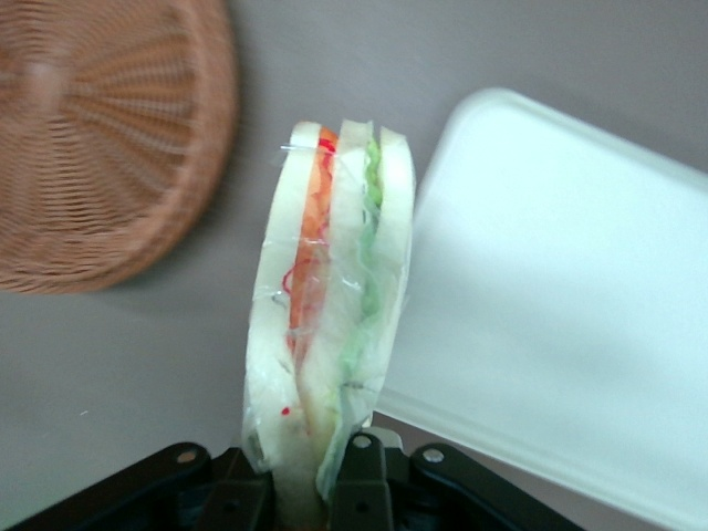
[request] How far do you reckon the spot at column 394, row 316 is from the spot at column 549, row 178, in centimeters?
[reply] About 24.6 centimeters.
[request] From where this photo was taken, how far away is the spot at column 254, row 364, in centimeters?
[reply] About 10.7 centimeters.
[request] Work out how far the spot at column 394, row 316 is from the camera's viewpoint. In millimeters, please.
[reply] About 115 millimeters.
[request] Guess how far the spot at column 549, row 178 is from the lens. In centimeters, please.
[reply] About 30.9 centimeters.
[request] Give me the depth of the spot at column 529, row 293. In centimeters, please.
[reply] About 33.2 centimeters.
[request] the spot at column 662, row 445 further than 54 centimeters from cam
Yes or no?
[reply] No.
